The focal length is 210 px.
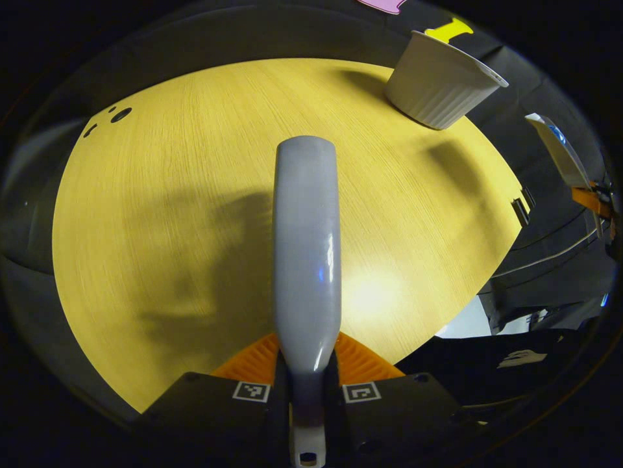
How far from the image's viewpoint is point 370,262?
8.71 inches

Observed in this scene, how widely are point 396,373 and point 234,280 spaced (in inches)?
6.60

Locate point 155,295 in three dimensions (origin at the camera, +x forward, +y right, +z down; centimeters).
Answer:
(16.6, -16.6, 7.3)

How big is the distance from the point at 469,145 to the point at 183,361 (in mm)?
702

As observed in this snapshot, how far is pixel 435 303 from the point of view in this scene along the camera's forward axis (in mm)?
222

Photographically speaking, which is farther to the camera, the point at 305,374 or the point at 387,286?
the point at 387,286

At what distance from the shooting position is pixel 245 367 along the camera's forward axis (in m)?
0.083

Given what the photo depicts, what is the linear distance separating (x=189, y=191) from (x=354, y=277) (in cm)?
21.6

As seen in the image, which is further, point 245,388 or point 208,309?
point 208,309

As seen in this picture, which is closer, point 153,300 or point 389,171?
point 153,300

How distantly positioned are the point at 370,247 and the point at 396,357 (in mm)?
159

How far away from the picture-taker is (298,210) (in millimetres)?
108

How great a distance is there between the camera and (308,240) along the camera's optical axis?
10.4 cm

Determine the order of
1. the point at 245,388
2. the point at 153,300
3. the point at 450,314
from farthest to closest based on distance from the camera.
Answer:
the point at 450,314 > the point at 153,300 > the point at 245,388

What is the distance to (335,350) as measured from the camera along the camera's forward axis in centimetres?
10.4

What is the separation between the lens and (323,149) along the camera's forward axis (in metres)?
0.119

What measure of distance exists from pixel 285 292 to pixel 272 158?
0.202 meters

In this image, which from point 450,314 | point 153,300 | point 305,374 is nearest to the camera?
point 305,374

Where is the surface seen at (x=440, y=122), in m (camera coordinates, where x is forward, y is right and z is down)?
(0.296, 0.257, -0.252)

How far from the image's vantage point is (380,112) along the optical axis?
1.021 ft

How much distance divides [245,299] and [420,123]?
0.463 metres

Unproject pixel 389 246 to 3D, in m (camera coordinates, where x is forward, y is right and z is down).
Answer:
(0.231, 0.092, 0.017)

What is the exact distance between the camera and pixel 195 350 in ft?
0.522
